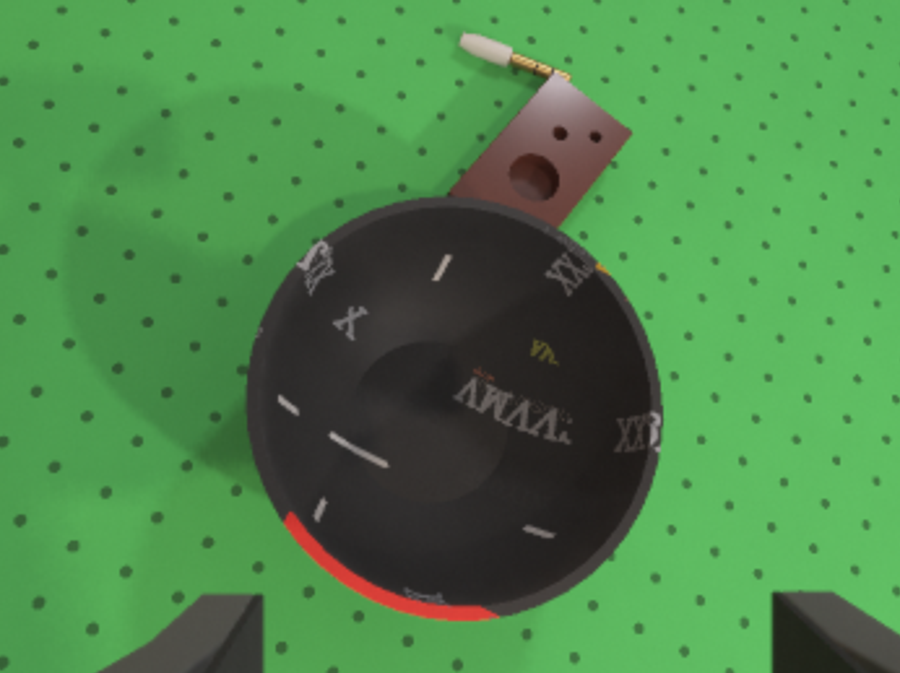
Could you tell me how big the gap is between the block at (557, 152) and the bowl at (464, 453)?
approximately 0.6 inches
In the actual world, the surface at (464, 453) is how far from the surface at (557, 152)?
approximately 5.2 inches
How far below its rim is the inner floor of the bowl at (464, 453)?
approximately 2.3 inches
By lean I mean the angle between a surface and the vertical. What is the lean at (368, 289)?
approximately 37°
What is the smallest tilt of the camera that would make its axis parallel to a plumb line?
approximately 19°
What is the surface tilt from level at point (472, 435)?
approximately 0°
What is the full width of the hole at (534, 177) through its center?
approximately 0.9 inches
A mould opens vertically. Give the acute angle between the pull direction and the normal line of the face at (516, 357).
approximately 39°
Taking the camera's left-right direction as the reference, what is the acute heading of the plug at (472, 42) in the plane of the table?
approximately 16°
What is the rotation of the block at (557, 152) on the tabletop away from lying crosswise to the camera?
approximately 53°
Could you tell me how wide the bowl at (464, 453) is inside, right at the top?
approximately 5.0 inches
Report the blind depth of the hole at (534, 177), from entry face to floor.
approximately 0.4 inches
